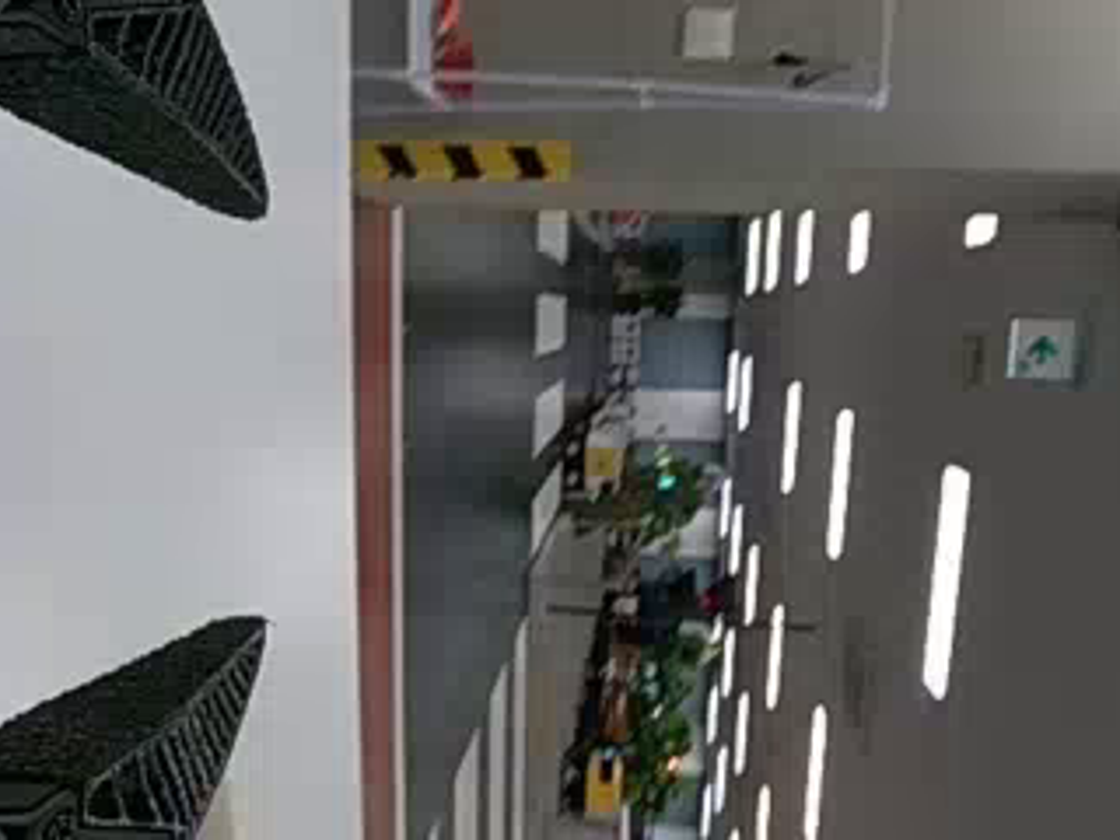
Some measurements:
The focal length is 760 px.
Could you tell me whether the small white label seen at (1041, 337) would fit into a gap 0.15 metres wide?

no

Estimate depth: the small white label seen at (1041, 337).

approx. 2.91 metres

